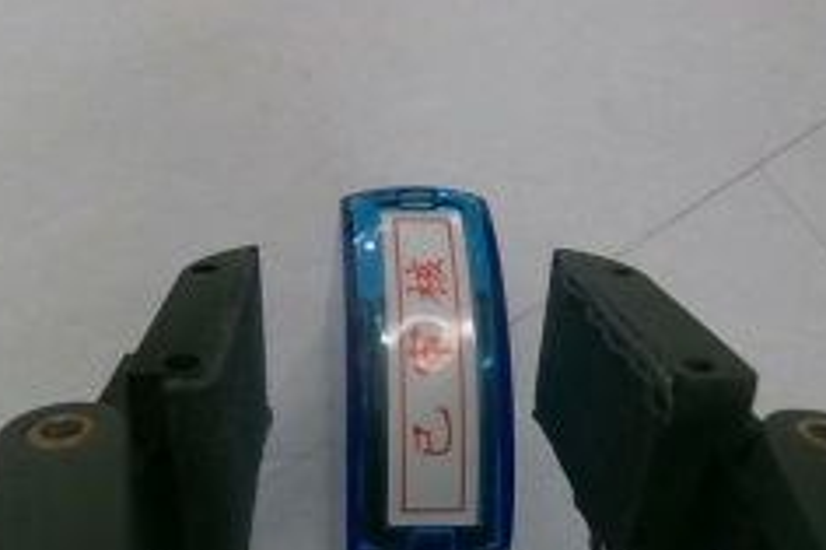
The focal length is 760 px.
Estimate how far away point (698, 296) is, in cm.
15.2
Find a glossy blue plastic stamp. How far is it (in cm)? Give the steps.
Pixel: (428, 380)
Endpoints: (344, 378), (509, 378)
Size in the image = 509 − 344 = 165 px
True size ≈ 1.9 cm
Depth = focal length × true size ÷ size in the image = 760 × 1.9 ÷ 165 = 8.8 cm
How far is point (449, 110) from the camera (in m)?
0.161
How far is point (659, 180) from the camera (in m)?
0.158
